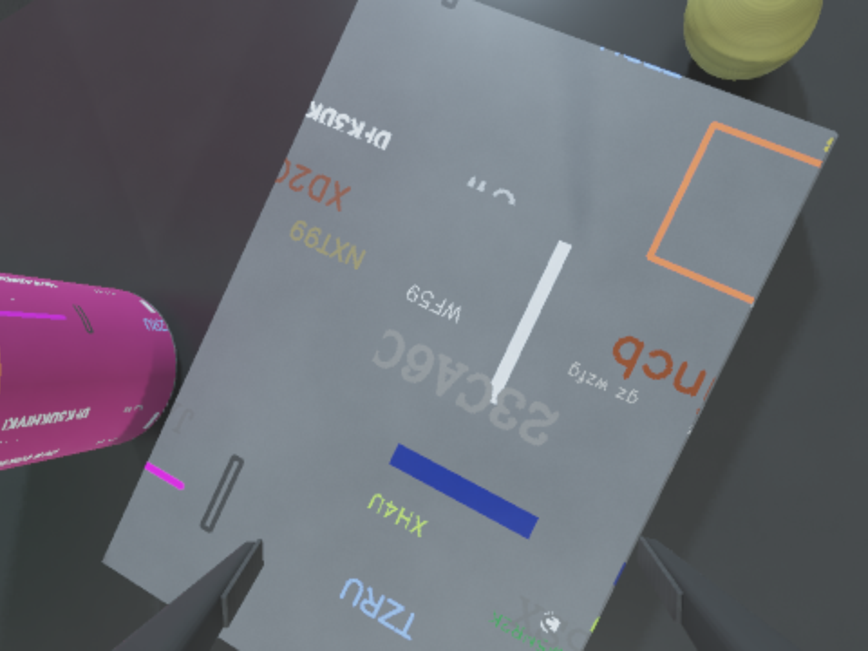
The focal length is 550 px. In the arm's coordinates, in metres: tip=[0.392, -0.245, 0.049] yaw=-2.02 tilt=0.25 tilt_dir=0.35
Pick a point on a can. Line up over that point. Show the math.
Can: pixel (2, 371)
Going straight down, the gripper lands at: (474, 500)
Offset right in the image ≈ -0.128 m
Offset up in the image ≈ 0.042 m
Image right, in the arm's axes = (cos(yaw), sin(yaw)) = (cos(-2.02), sin(-2.02)) = (-0.434, -0.901)
Image up, in the arm's axes = (-sin(yaw), cos(yaw)) = (0.901, -0.434)
Move = offset right · image right + offset up · image up = -0.128 · (-0.434, -0.901) + 0.042 · (0.901, -0.434) = (0.093, 0.097) m
New position = tip + move = (0.392, -0.245) + (0.093, 0.097) = (0.485, -0.148) m
Length of the move = √(0.093² + 0.097²) = 0.134 m
Lined up already (within 0.02 m)? 0.134 ≥ 0.02, so no
